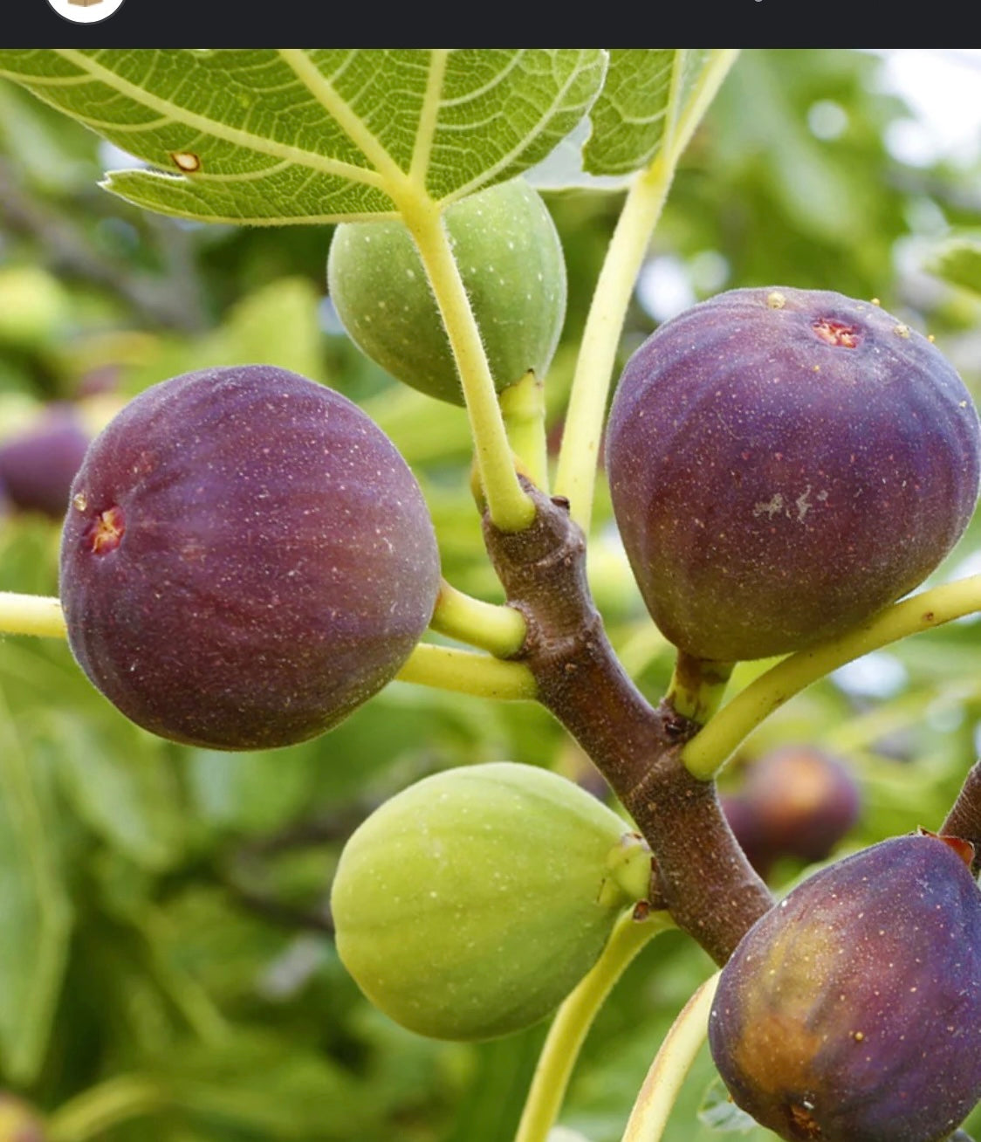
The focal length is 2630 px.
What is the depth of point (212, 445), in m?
0.306
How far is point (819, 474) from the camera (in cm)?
31.2
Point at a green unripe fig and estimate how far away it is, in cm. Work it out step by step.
Position in the image: (482, 897)
Edge pixels: (345, 965), (626, 826)
Span in the image = √((626 − 345)² + (965 − 826)²) = 313 px
Physical span ≈ 4.4 cm
Distance from the camera = focal length × physical span / span in the image = 2630 × 4.4 / 313 = 37.0 cm
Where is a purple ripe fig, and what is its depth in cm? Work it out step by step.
Position in the image: (245, 557)
Edge pixels: (191, 742), (297, 375)
Span in the image = √((297 − 191)² + (742 − 375)²) = 382 px
Physical span ≈ 4.5 cm
Distance from the camera = focal length × physical span / span in the image = 2630 × 4.5 / 382 = 31.0 cm
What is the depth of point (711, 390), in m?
0.318
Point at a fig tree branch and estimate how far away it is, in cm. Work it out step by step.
Position in the image: (625, 731)
Edge pixels: (488, 519), (737, 940)
Span in the image = √((737 − 488)² + (940 − 519)²) = 489 px
Physical span ≈ 6.3 cm
Distance from the camera = focal length × physical span / span in the image = 2630 × 6.3 / 489 = 33.9 cm
